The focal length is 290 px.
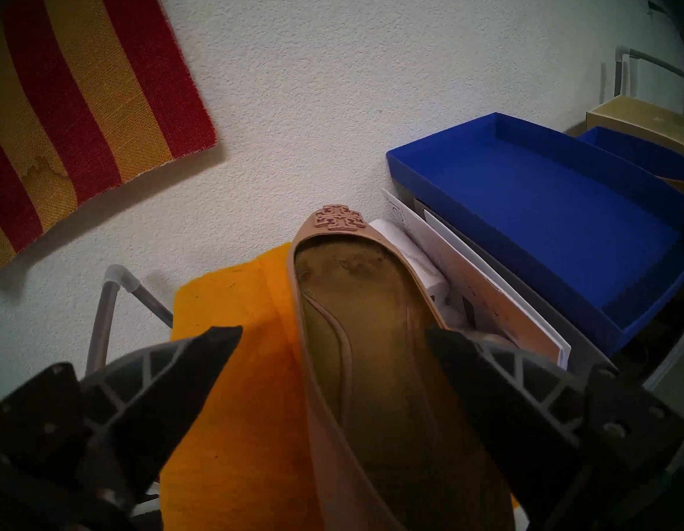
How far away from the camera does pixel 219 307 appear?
209 mm

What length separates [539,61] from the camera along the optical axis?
1.175ft

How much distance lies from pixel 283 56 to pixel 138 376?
0.288 meters

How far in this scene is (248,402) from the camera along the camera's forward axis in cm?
14.8

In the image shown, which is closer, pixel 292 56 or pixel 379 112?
pixel 292 56

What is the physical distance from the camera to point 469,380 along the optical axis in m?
0.085

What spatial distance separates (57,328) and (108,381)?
372 millimetres

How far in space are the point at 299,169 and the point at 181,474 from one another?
28.8cm

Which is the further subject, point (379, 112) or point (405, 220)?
point (379, 112)

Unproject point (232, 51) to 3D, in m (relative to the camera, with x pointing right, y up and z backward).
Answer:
(-0.098, 0.192, -0.225)

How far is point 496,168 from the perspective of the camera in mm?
313

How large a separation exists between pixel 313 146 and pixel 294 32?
0.112m

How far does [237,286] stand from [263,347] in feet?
0.227

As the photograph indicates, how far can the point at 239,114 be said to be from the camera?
0.259m

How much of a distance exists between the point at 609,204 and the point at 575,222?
0.050m

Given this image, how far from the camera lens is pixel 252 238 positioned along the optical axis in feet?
1.111

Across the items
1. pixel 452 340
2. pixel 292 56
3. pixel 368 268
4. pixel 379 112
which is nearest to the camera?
pixel 452 340

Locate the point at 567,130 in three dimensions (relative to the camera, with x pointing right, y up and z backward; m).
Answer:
(0.431, 0.254, -0.470)

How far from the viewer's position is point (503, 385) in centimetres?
7.2

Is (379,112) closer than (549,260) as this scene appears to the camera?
No

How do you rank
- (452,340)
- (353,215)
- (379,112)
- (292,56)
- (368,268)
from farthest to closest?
(379,112) → (292,56) → (353,215) → (368,268) → (452,340)

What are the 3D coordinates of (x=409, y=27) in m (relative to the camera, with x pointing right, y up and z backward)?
(0.074, 0.256, -0.271)

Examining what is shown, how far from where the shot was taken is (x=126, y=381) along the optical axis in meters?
0.064
